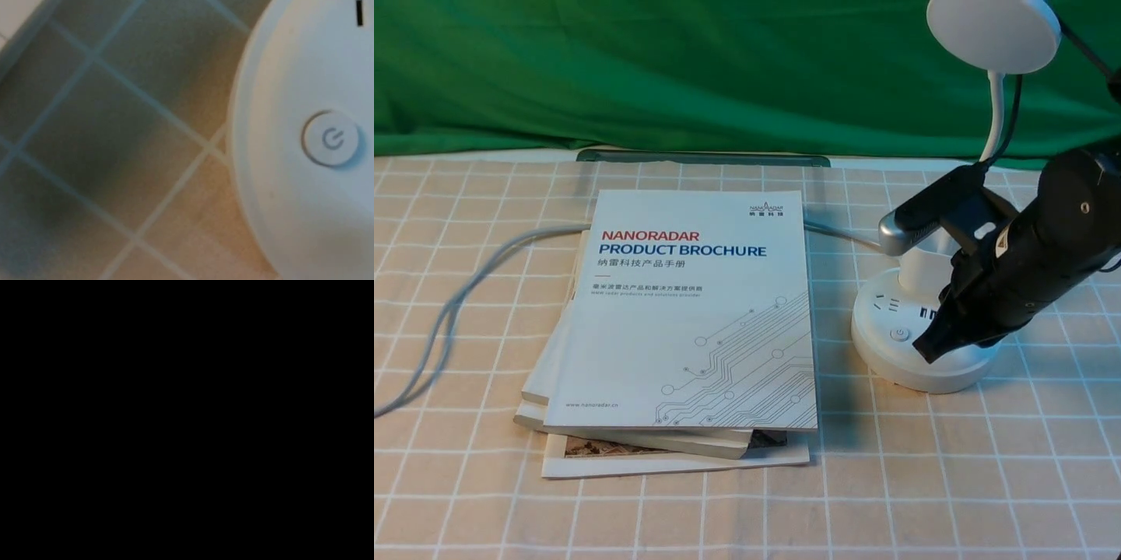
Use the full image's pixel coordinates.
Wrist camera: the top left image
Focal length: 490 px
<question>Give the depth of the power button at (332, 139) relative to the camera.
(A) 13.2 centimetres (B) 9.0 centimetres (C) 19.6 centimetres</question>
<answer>A</answer>
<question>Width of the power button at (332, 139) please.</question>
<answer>1.6 centimetres</answer>
